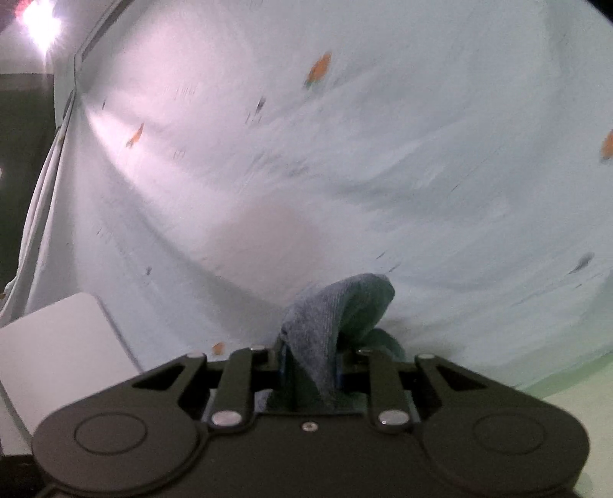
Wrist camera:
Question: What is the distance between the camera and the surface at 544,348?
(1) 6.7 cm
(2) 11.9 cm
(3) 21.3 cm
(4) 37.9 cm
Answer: (4)

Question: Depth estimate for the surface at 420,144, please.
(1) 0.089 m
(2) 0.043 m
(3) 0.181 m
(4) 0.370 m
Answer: (4)

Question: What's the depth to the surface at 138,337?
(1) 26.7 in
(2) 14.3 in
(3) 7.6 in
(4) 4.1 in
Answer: (1)

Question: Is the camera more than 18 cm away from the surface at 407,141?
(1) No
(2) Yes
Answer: (2)

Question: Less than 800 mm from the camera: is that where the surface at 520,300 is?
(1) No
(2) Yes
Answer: (2)

